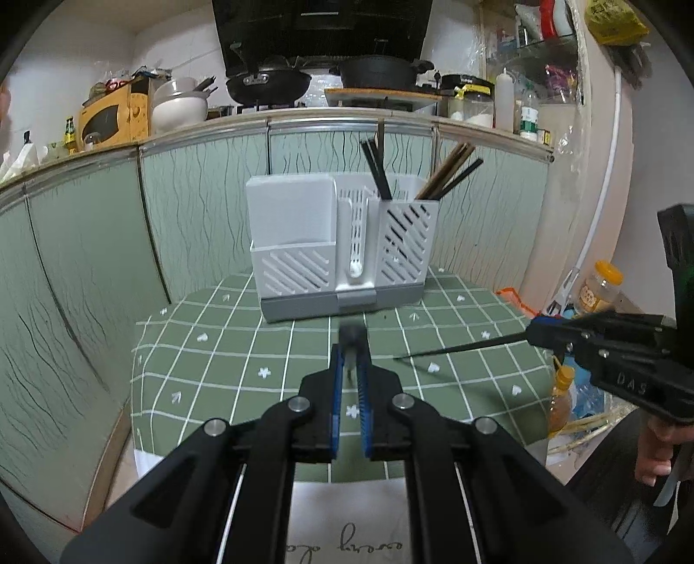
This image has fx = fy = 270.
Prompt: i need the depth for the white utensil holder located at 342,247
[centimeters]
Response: Around 32.9 centimeters

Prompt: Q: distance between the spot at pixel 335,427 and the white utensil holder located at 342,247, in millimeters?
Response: Around 272 millimeters

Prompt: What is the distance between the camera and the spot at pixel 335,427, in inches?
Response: Around 2.9 inches

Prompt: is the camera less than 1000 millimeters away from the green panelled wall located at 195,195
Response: Yes

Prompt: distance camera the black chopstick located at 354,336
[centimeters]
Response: Around 13.8 centimeters

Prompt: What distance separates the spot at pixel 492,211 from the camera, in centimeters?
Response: Around 71.0 centimeters

